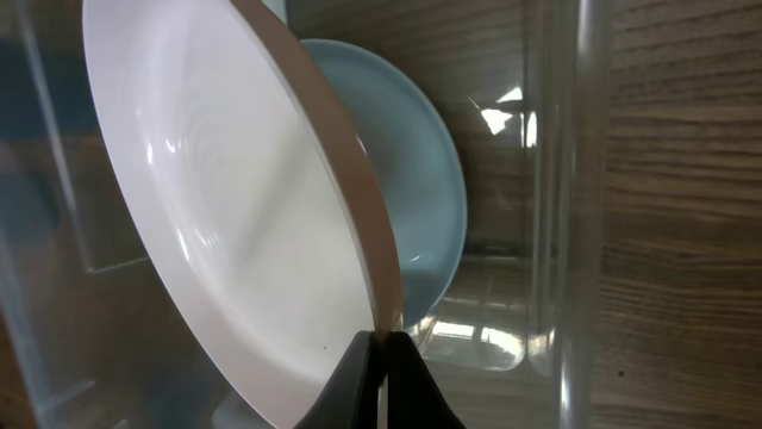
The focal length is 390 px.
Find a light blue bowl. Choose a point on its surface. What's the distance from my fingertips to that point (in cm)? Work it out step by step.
Where the fingertips would meet: pixel (376, 355), depth: about 9.5 cm
Light blue bowl: pixel (406, 138), depth: about 22.9 cm
Ahead = object depth - fingertip depth = 22.9 - 9.5 = 13.4 cm
Right of the fingertips: about 1.7 cm
Down from the fingertips: about -7.9 cm
Distance = sqrt(ahead^2 + right^2 + down^2) = sqrt(13.4^2 + 1.7^2 + (-7.9)^2) = 15.6 cm
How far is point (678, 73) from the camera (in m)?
0.180
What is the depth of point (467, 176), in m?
0.229
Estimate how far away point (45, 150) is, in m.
0.373
